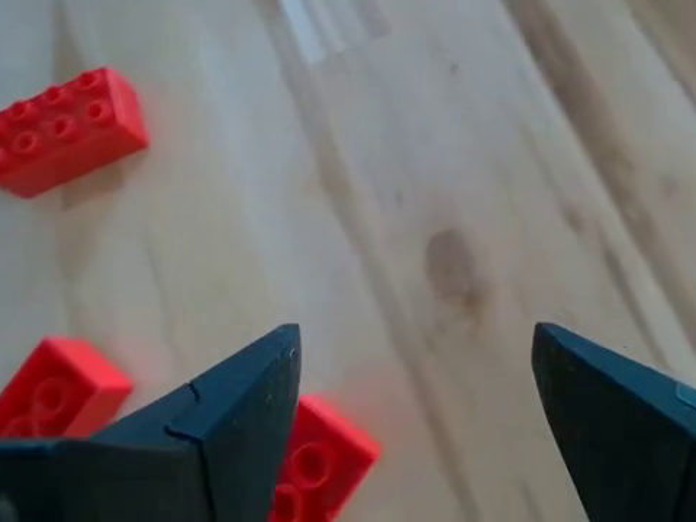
If the two objects switched spots, which would shift right in the camera's view, the red block @ (67, 131) or the red studded plastic brick @ (331, 457)?
[a] the red block
[b] the red studded plastic brick
a
Hauling the red studded plastic brick @ (331, 457) over to the red block @ (67, 131), which side of the red studded plastic brick @ (331, 457) is the trailing side, left or right?
[a] right
[b] left
a
